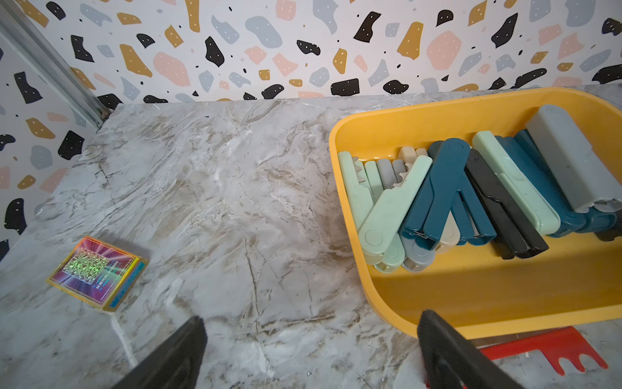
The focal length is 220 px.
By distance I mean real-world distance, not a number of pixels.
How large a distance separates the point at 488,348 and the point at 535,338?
0.042 metres

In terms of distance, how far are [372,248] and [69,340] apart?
336 millimetres

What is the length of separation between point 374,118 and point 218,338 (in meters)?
0.303

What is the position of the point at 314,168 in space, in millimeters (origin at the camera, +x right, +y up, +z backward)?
(11, 48, -337)

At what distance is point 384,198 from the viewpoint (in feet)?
0.771

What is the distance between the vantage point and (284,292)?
24.6 centimetres

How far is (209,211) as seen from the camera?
308mm

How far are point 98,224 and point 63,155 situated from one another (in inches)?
9.39

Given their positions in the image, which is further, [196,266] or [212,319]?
[196,266]

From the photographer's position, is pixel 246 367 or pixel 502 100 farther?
pixel 502 100

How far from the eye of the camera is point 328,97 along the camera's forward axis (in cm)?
43.0

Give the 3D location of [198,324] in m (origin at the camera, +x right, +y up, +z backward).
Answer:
(-0.045, -0.047, -0.090)

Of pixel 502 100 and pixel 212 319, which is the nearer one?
pixel 212 319

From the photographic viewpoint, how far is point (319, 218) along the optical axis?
292mm

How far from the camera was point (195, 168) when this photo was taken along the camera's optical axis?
0.352 meters

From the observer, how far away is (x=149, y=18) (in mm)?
350

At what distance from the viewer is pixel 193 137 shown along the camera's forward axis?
391 millimetres
